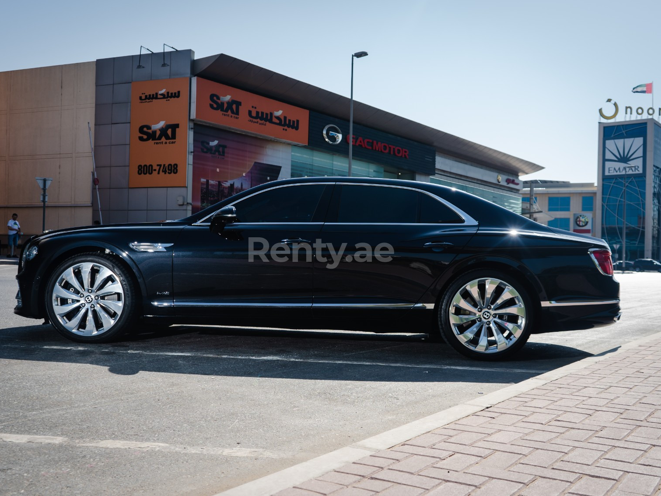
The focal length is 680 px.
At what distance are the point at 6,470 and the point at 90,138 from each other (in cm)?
3163

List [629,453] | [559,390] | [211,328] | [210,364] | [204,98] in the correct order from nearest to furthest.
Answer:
[629,453], [559,390], [210,364], [211,328], [204,98]

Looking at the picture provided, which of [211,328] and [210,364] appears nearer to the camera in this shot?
[210,364]

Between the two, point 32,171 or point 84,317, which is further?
point 32,171

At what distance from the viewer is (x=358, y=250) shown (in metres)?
5.64

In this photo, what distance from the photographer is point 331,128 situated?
3913cm

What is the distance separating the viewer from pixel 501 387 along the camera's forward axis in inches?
182

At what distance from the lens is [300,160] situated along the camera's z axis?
37.7 metres

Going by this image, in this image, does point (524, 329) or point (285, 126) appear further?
point (285, 126)

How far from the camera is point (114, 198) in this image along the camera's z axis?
32.0m

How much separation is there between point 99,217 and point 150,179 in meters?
3.27

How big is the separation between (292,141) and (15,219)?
15.2 meters

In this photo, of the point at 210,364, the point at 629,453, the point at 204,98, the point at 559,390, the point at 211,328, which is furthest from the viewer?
the point at 204,98

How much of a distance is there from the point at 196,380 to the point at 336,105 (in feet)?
114

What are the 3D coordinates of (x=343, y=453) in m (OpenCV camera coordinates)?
(0.05, 0.88, 2.89)

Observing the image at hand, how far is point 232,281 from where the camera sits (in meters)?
5.68

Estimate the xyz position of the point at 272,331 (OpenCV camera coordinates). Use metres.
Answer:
(-0.59, 0.86, 6.94)

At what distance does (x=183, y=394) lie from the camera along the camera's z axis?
4.16m

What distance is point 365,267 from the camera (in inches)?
222

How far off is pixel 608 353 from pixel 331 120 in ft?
112

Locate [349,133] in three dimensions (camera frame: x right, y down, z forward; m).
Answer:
(1.11, -6.78, 40.05)

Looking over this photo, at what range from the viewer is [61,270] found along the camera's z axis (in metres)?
5.95

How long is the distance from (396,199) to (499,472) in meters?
3.45
